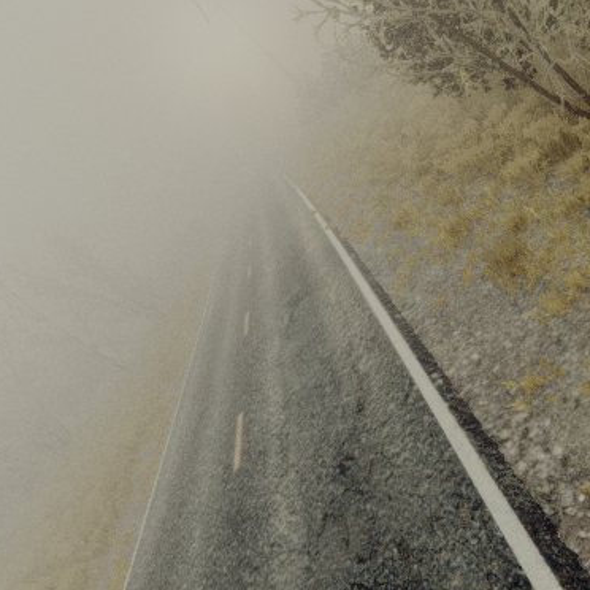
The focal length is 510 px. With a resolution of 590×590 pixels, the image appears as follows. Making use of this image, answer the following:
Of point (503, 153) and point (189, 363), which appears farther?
point (189, 363)

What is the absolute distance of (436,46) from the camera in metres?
9.52

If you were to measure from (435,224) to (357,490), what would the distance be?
520cm

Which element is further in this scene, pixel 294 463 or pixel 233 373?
pixel 233 373

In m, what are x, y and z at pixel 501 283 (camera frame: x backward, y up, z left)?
(-6.25, 0.16, -2.59)

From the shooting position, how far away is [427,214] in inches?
389

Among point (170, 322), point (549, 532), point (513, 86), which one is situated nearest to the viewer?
point (549, 532)

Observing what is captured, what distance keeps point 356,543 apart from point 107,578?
900 cm

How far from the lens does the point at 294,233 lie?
1845 centimetres

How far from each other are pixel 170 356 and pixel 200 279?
1160 cm

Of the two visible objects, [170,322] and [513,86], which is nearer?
[513,86]

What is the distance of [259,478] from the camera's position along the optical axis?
313 inches

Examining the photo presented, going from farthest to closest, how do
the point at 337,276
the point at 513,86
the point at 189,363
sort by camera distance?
the point at 189,363 → the point at 337,276 → the point at 513,86

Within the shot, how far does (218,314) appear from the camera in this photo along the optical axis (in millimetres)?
20441

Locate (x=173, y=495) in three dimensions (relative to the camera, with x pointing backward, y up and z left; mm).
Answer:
(-10901, -4171, 2524)

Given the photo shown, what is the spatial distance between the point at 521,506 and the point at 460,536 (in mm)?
579

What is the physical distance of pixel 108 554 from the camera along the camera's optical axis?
12890 mm

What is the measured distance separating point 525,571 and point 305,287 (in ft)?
30.9

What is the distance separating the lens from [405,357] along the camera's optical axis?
272 inches

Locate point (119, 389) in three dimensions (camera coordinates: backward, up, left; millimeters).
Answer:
(-32096, -5764, 10816)

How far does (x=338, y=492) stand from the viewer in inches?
239

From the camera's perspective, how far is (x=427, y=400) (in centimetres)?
590
